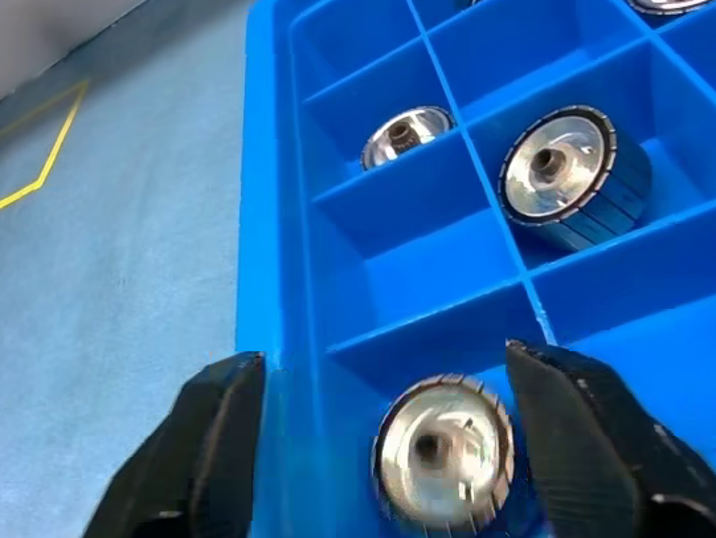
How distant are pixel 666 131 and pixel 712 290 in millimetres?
51

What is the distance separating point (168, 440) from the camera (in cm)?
7.0

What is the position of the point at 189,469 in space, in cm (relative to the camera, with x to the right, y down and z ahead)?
(-2.2, 2.6, 6.5)

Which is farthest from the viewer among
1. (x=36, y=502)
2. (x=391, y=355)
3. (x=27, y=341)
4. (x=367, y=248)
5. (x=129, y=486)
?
(x=27, y=341)

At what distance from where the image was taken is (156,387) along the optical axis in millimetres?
222

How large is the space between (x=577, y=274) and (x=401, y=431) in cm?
5.6

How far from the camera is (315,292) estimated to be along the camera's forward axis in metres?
0.142

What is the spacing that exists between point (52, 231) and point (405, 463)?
346 mm

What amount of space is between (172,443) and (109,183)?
341 millimetres

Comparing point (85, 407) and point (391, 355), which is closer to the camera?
point (391, 355)

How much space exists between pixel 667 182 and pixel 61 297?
0.311 m

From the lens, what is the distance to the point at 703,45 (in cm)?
14.5

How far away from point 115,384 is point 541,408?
0.208m

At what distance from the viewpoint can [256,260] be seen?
5.45 inches

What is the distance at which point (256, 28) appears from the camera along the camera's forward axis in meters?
0.216

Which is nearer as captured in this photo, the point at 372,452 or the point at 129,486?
the point at 129,486

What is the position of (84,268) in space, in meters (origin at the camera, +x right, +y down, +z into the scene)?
(-0.168, 0.000, 0.310)

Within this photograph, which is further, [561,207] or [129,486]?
[561,207]

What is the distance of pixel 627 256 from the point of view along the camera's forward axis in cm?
12.0

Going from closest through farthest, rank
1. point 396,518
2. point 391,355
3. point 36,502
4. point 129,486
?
point 129,486 → point 396,518 → point 391,355 → point 36,502

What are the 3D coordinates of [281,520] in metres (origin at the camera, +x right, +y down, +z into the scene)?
(-0.014, 0.047, 0.094)

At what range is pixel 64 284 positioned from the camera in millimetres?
312

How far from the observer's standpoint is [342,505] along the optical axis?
110 millimetres
